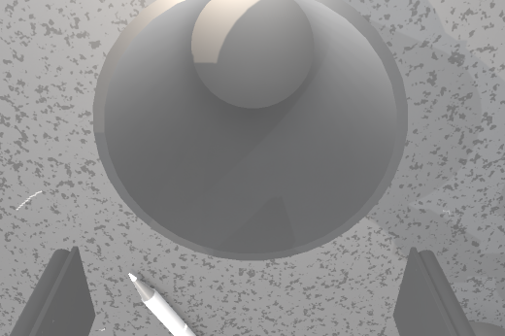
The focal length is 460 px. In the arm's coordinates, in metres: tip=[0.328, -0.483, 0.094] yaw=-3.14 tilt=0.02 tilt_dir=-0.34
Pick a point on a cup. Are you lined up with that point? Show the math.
Cup: pixel (250, 116)
Where the gripper would land: (250, 83)
Error right in the picture: about -0.001 m
Error up in the picture: about -0.013 m
Picture right, in the arm's axes = (cos(yaw), sin(yaw)) = (cos(-3.14), sin(-3.14)) = (-1.000, -0.002)
Picture up, in the arm's axes = (-sin(yaw), cos(yaw)) = (0.002, -1.000)
Move = error right * picture right + error up * picture up = -0.001 * (-1.000, -0.002) + (-0.013) * (0.002, -1.000) = (0.001, 0.013) m
Goal = tip + move = (0.328, -0.483) + (0.001, 0.013) = (0.329, -0.470) m
Distance to move = sqrt(0.001^2 + 0.013^2) = 0.013 m
Lined up (within 0.02 m)? 0.013 < 0.02, so yes
